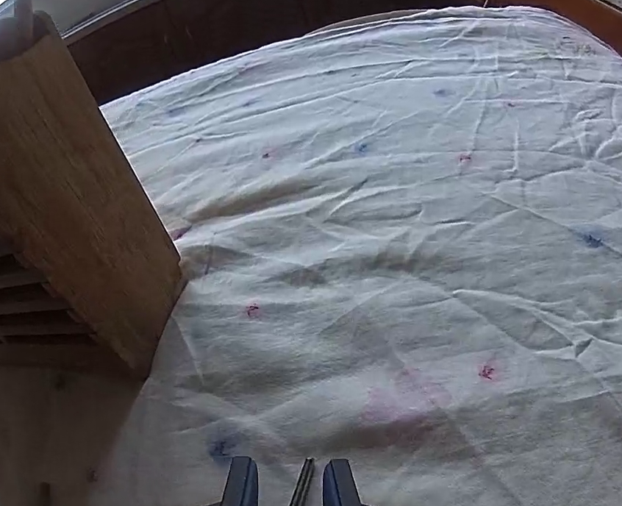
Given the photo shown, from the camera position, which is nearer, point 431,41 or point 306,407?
point 306,407

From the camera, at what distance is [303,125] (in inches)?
11.55

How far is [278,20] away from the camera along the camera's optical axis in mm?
1167

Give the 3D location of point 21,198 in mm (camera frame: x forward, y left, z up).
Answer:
(124, 91, 22)

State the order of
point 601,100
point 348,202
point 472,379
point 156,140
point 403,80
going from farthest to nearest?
point 156,140
point 403,80
point 601,100
point 348,202
point 472,379

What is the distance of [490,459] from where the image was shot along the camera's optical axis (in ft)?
0.396

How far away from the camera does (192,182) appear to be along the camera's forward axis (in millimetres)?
279

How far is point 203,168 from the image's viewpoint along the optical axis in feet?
0.942

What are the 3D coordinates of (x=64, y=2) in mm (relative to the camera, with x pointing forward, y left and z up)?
(1493, 978, 1124)

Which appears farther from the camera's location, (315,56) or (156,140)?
(315,56)

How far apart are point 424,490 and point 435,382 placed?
0.037 meters

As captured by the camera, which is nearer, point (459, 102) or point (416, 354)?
point (416, 354)

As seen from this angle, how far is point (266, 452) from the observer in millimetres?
141

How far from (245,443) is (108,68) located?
1387mm

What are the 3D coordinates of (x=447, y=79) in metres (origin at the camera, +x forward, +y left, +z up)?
(0.299, -0.096, 0.128)

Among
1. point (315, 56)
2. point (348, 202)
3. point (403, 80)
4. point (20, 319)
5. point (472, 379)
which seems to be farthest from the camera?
point (315, 56)

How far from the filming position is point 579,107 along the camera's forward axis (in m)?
0.246

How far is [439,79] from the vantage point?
0.302m

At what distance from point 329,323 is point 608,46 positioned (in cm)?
39.2

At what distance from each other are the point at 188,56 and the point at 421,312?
1290mm

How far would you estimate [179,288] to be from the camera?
21.0 cm

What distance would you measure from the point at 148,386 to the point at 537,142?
233 millimetres

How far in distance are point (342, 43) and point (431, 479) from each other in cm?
38.0
